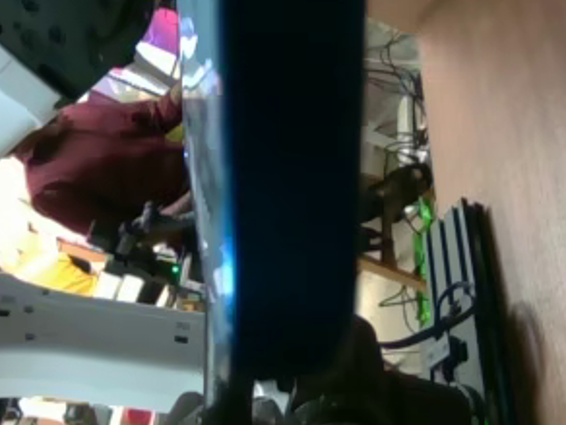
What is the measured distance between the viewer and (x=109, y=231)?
64.96 inches

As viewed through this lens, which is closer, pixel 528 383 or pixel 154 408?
pixel 154 408

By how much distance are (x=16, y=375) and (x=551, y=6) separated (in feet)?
1.68

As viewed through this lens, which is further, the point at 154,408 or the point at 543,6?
the point at 543,6

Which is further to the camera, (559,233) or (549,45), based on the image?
(549,45)

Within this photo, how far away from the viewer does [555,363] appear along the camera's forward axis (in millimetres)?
426

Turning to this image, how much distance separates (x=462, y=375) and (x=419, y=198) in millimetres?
1378

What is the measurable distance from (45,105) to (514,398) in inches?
14.50

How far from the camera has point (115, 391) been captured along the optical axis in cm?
35.9

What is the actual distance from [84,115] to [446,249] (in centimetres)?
155.0

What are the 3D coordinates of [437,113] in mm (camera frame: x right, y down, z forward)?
(165, -107, 692)

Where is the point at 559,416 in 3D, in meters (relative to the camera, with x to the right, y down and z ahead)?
(0.172, 0.127, 0.409)

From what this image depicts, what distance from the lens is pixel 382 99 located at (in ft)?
7.99

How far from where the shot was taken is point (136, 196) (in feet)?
5.56

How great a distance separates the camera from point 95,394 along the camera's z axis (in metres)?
0.36

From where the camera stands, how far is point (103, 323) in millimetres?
362

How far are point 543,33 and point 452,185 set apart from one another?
0.512 ft

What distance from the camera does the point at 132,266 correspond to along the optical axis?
1.63 metres

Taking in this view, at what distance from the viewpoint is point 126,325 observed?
0.36m

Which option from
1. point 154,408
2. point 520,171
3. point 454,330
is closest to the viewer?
point 154,408

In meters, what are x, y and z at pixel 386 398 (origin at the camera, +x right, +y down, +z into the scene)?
(0.062, 0.112, 0.389)

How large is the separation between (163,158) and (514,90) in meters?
1.27

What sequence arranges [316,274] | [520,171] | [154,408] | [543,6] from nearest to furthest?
[316,274] → [154,408] → [520,171] → [543,6]
